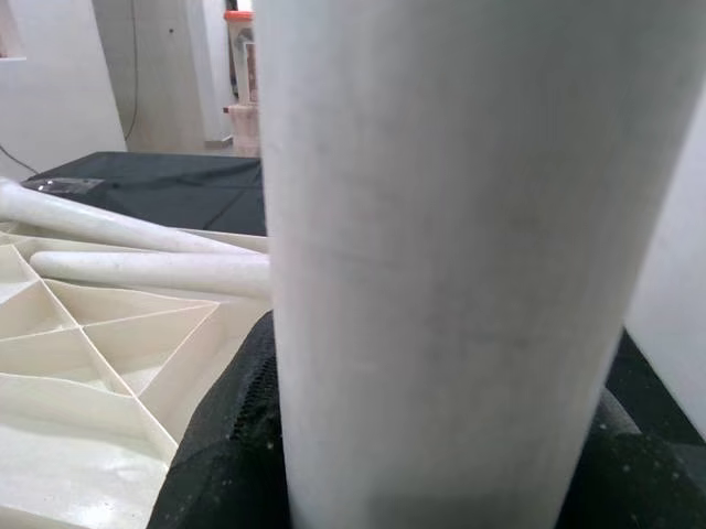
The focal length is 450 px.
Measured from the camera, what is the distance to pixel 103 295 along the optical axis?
12.70 inches

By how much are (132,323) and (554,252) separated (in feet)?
0.947

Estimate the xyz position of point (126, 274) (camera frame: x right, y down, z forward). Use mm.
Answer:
(-178, 12, 357)

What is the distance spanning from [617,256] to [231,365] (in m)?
0.055

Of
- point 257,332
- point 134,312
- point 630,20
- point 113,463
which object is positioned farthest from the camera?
point 134,312

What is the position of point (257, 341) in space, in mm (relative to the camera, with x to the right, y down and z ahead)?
(-15, 13, 74)

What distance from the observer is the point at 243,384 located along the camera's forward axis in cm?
6.6

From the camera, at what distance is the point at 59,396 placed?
24.5 centimetres

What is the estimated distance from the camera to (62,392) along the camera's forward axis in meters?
0.244

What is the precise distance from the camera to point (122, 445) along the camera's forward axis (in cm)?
23.4

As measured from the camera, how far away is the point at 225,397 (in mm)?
64

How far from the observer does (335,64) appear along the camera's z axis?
0.045 meters

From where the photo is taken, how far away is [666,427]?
0.948ft

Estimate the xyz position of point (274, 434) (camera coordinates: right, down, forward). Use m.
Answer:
(-0.010, 0.024, 0.061)

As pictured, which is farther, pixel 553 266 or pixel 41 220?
pixel 41 220

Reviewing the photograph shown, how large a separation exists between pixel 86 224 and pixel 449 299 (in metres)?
0.444

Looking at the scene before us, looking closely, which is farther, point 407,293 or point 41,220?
point 41,220

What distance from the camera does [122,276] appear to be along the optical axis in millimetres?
357

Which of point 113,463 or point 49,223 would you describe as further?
point 49,223

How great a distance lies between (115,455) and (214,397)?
20.8 cm

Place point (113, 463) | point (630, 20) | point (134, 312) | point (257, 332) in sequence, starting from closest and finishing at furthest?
1. point (630, 20)
2. point (257, 332)
3. point (113, 463)
4. point (134, 312)

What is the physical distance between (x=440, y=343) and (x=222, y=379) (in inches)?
1.37

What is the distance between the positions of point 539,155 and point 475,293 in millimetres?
16
